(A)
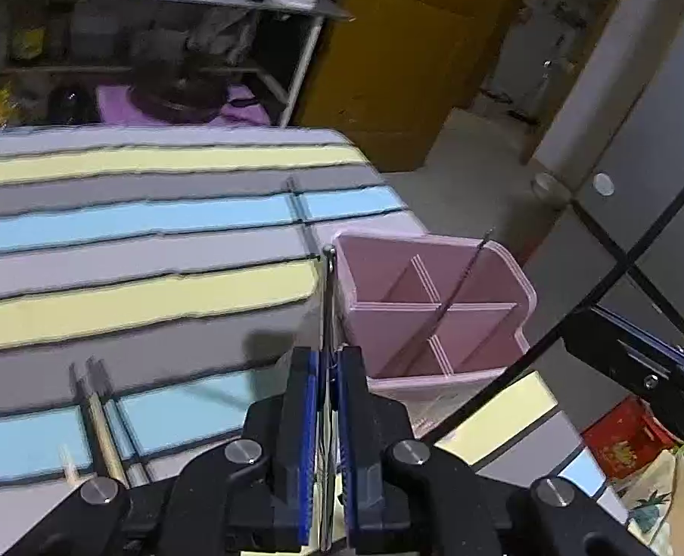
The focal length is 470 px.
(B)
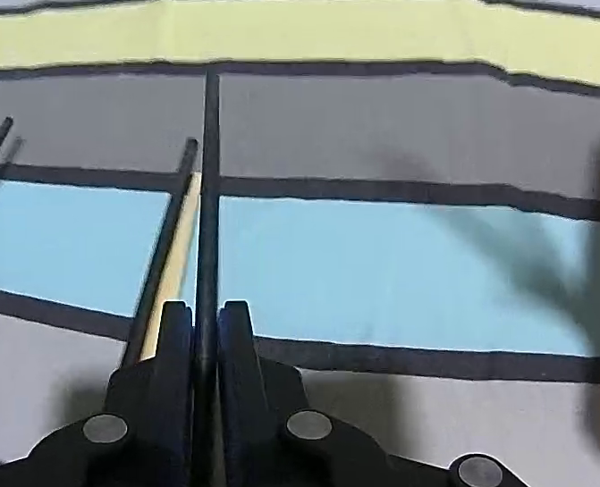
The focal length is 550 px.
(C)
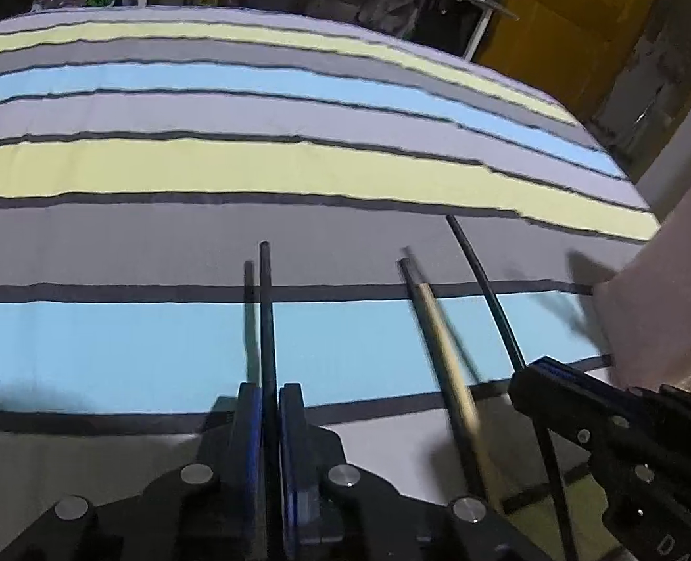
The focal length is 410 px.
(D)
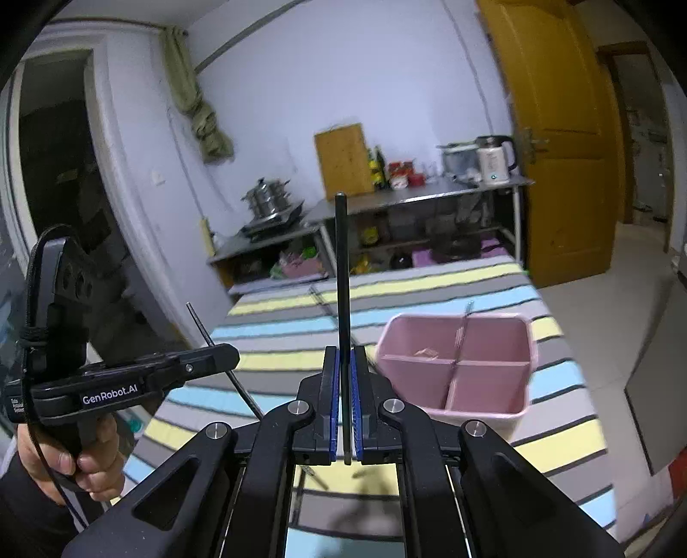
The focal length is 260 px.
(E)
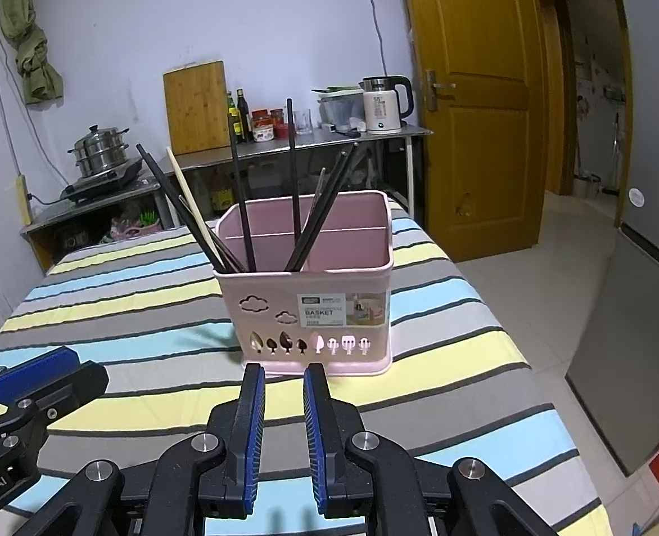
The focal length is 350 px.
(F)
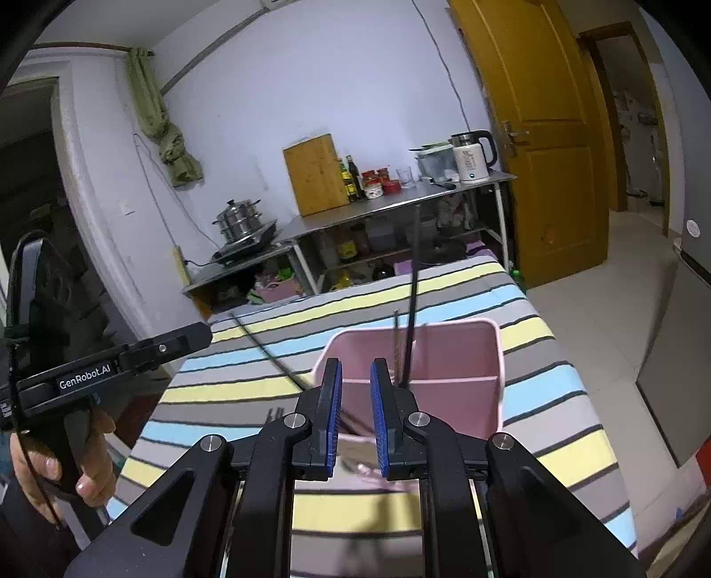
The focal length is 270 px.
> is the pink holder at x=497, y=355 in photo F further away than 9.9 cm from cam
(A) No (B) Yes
(B)
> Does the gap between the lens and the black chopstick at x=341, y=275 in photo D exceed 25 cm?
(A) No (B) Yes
(A)
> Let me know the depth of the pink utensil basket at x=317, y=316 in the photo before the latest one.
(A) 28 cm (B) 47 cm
(A)
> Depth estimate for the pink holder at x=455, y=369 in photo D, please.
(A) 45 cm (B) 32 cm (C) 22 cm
(C)
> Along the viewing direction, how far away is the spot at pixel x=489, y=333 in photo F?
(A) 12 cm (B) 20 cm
(B)
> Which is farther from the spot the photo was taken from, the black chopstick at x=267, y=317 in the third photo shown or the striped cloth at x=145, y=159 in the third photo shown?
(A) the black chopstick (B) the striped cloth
(B)
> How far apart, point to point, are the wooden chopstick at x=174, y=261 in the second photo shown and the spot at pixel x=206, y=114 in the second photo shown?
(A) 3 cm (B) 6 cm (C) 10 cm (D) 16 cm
(B)
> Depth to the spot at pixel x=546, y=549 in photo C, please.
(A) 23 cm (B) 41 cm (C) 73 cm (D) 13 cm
(D)
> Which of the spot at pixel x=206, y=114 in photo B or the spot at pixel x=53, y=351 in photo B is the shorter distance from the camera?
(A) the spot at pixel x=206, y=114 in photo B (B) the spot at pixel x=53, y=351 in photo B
(B)
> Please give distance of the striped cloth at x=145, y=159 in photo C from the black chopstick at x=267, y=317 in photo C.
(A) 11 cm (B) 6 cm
(A)
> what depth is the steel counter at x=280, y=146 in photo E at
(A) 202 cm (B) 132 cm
(B)
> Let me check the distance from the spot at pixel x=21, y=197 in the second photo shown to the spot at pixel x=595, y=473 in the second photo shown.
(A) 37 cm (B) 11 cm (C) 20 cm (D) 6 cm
(C)
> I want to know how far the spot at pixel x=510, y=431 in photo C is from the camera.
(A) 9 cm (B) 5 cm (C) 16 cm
(C)
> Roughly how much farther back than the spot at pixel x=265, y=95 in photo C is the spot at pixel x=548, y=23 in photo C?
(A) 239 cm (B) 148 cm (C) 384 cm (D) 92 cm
(D)
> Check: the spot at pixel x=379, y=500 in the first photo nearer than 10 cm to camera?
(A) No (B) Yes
(B)
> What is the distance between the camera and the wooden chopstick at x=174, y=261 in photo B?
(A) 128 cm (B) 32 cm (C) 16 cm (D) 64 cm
(C)
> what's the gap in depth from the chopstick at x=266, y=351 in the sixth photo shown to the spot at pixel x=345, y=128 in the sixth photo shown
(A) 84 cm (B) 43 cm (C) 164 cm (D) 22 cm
(A)
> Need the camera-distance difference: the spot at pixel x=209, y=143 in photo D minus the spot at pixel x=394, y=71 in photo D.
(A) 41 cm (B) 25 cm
(B)
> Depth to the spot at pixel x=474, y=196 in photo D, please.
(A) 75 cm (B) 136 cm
(B)
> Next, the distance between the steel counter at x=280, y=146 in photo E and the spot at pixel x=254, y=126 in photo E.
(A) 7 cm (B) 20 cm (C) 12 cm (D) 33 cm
(D)
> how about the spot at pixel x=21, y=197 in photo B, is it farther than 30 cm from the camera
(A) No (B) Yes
(A)
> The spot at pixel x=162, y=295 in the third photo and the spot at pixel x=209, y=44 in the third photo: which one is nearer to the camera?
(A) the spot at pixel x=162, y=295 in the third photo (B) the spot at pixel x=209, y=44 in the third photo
(A)
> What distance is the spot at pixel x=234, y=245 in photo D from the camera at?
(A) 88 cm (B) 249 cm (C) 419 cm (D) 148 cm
(D)
